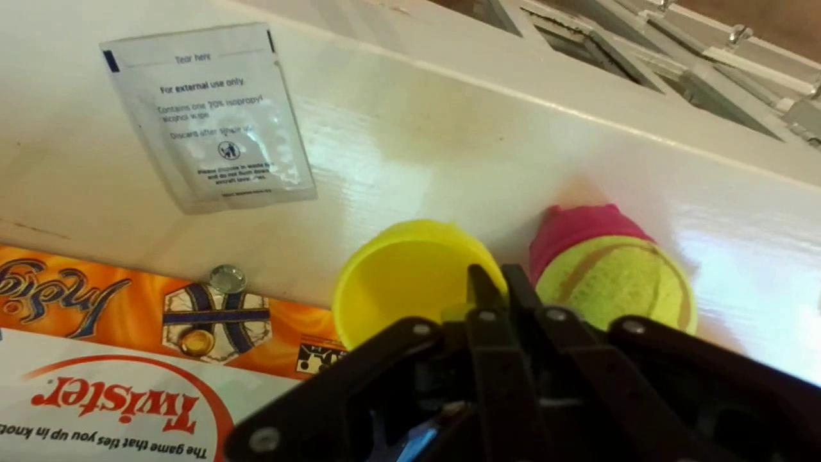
Determine the physical width of the wipe packet. Write numbers in words.
Answer: sixty-five millimetres
